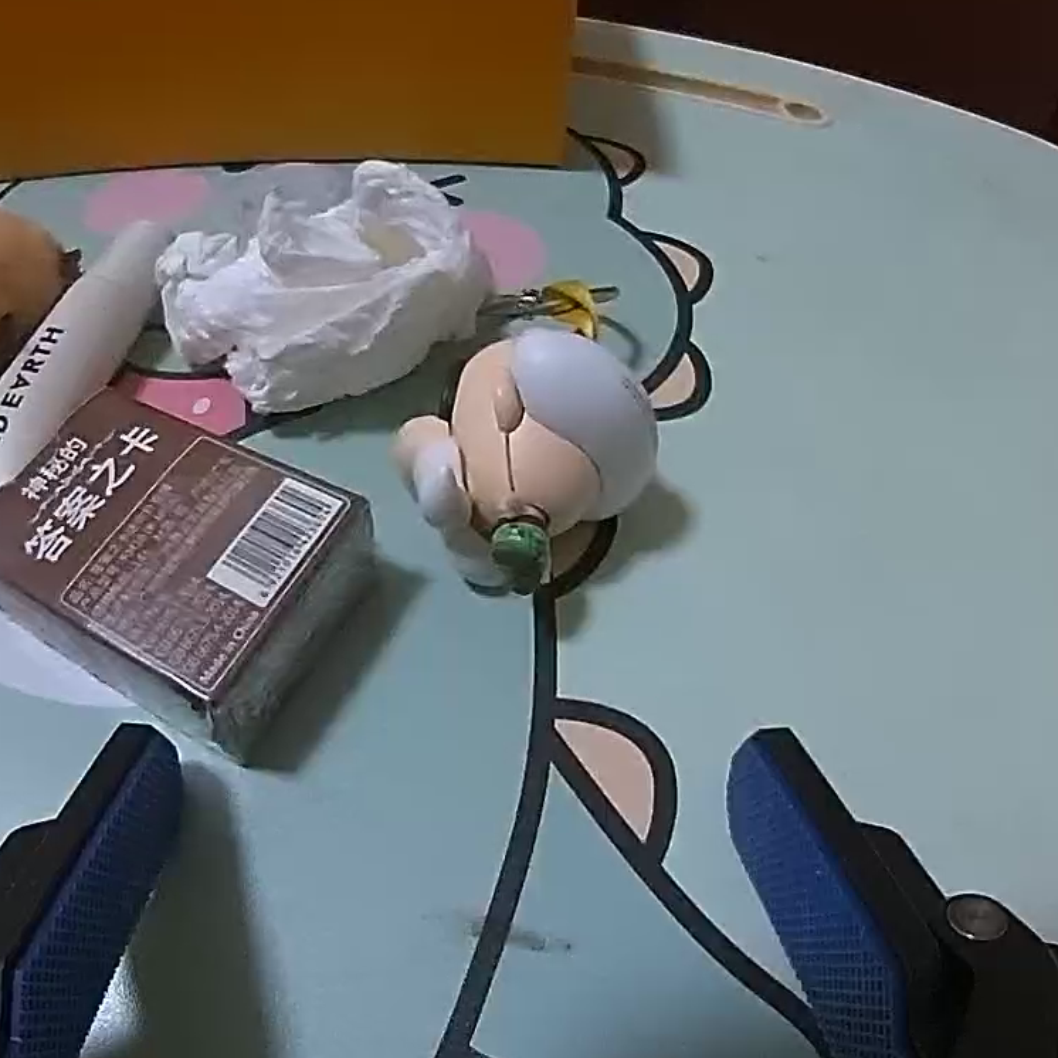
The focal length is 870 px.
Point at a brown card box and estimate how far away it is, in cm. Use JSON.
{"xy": [187, 569], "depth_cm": 12.1}
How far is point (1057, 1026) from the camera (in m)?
0.052
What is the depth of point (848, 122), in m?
0.255
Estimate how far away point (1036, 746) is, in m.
0.121
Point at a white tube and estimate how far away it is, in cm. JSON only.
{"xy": [78, 345], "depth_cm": 16.0}
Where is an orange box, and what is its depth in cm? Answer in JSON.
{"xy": [314, 6], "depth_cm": 18.7}
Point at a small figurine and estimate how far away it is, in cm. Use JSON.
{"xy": [550, 441], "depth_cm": 12.7}
